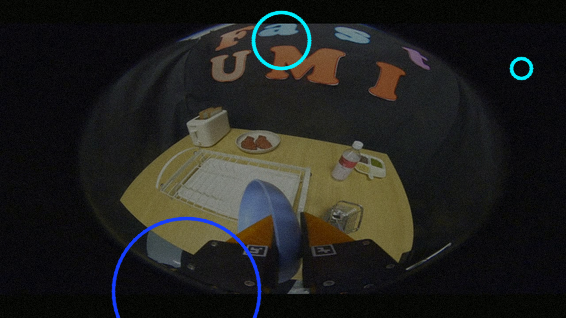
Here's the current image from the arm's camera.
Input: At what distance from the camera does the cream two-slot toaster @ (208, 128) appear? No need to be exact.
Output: around 523 mm
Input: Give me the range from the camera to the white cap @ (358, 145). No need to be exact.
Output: around 377 mm
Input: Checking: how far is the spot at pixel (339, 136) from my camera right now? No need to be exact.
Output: around 740 mm
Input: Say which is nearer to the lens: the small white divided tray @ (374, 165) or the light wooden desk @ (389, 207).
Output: the light wooden desk
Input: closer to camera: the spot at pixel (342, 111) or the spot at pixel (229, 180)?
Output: the spot at pixel (229, 180)
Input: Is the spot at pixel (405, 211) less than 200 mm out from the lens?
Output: no
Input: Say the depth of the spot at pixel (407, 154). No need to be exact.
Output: around 673 mm
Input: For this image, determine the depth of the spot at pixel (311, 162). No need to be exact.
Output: around 579 mm
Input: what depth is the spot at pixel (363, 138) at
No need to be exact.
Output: around 714 mm
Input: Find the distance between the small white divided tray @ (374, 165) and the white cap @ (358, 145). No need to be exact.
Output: around 283 mm
